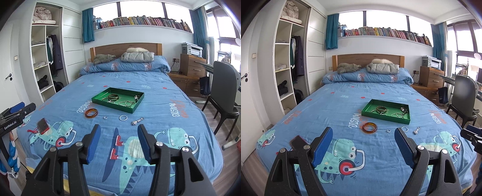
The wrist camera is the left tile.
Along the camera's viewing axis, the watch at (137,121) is 429 mm out.
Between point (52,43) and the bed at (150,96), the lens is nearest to the bed at (150,96).
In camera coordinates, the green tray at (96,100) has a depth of 591 mm.
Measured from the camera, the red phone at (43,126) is 432 mm away.
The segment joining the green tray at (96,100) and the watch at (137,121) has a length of 305 mm.
